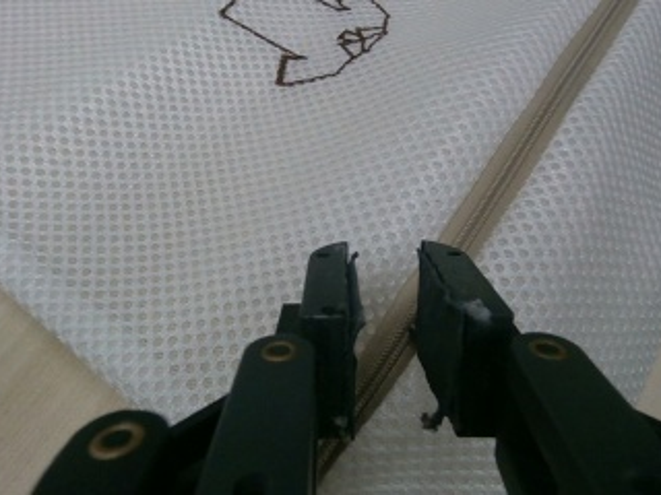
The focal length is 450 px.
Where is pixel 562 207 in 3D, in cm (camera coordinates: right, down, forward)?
(6.8, -1.2, 12.7)

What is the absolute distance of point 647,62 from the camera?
15.9cm

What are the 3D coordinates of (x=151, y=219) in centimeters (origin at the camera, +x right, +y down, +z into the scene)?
(-5.7, -0.9, 14.6)

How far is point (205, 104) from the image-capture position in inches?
6.78

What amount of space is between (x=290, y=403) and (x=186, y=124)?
5.36 inches

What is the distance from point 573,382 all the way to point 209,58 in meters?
0.17

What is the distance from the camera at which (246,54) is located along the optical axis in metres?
0.18

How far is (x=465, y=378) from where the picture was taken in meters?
0.07

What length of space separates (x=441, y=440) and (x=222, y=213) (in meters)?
0.10

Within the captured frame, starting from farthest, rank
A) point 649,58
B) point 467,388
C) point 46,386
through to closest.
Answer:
point 649,58 > point 46,386 > point 467,388

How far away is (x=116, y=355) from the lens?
11.2cm

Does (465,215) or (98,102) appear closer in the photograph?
(465,215)

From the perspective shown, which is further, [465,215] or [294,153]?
[294,153]

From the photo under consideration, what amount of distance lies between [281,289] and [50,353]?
0.06 metres

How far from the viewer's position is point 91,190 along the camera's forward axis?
0.15m

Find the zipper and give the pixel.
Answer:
(542, 114)

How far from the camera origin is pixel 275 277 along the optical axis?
5.13 inches

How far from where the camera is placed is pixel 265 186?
0.16m
